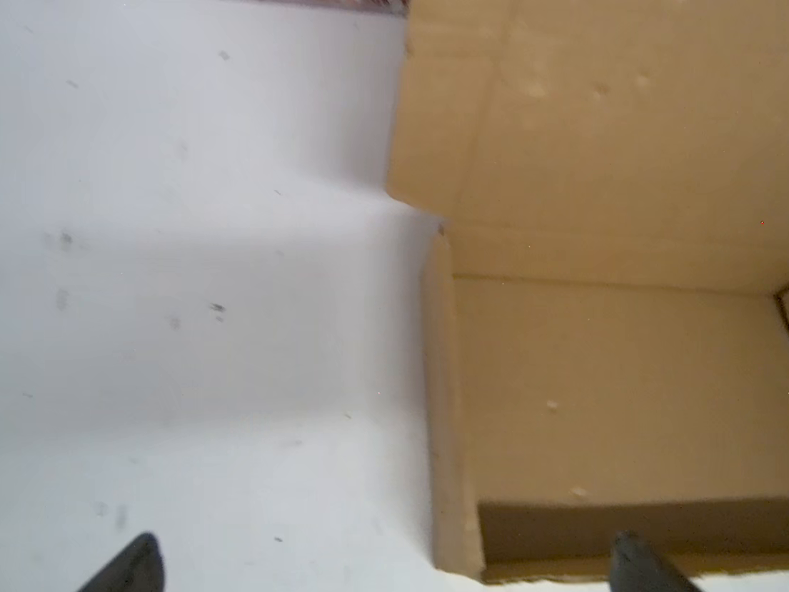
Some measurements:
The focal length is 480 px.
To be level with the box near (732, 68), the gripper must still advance 18 cm.
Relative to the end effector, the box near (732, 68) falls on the right.
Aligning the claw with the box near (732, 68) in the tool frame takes 17 cm to the right and 7 cm up.
